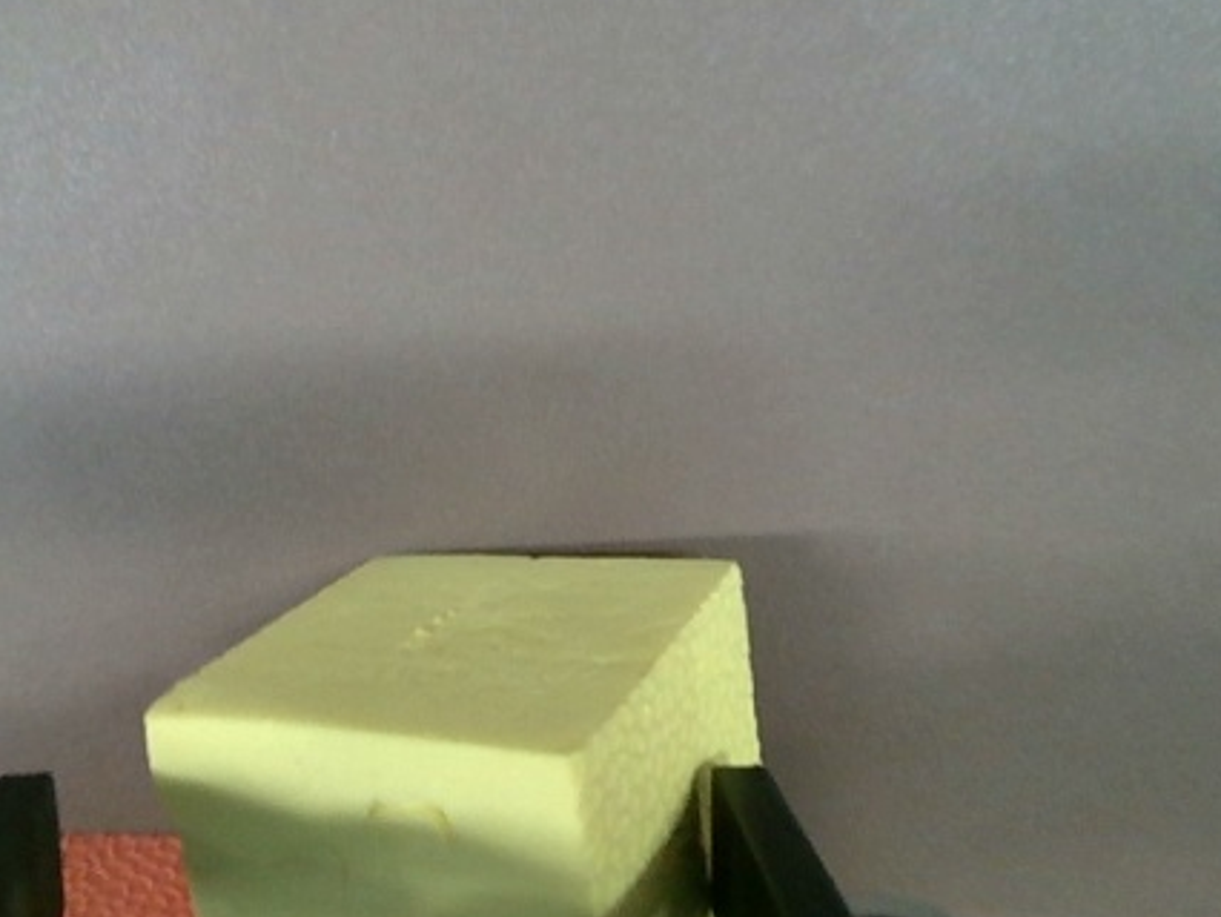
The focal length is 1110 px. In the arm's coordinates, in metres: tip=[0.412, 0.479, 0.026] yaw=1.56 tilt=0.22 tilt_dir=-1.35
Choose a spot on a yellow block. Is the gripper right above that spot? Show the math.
Yellow block: at (471, 792)
Going straight down, the gripper lands at: (389, 783)
Offset right in the image ≈ 0.020 m
Offset up in the image ≈ 0.020 m
Image right, in the arm's axes = (cos(yaw), sin(yaw)) = (cos(1.56), sin(1.56)) = (0.011, 1.000)
Image up, in the arm's axes = (-sin(yaw), cos(yaw)) = (-1.000, 0.011)
Move = offset right × image right + offset up × image up = 0.020 × (0.011, 1.000) + 0.020 × (-1.000, 0.011) = (-0.020, 0.020) m
Goal = tip + move = (0.412, 0.479) + (-0.020, 0.020) = (0.392, 0.499) m
Distance to move = √((-0.020)² + 0.020²) = 0.028 m
Lined up (within 0.02 m)? 0.028 ≥ 0.02, so no
